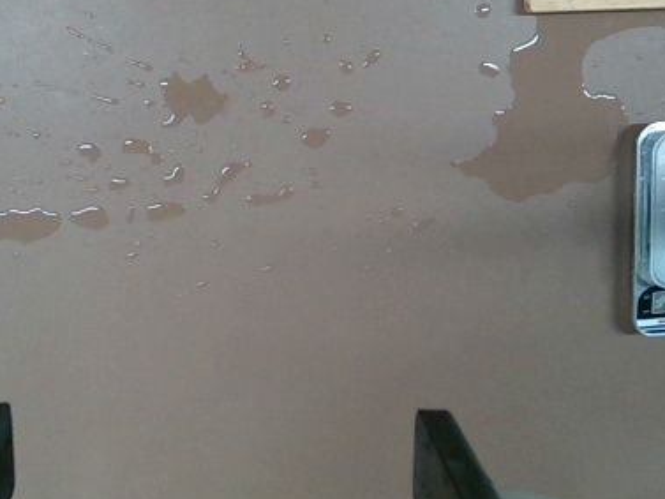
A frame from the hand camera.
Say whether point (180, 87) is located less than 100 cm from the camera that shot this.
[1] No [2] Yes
[2] Yes
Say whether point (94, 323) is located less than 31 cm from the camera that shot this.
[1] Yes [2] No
[2] No
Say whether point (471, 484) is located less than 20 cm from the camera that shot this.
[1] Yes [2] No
[1] Yes
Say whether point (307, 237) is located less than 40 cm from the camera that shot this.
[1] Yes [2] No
[2] No
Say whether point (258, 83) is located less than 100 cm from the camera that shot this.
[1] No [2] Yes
[2] Yes
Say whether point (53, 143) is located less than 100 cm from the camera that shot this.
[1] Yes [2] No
[1] Yes
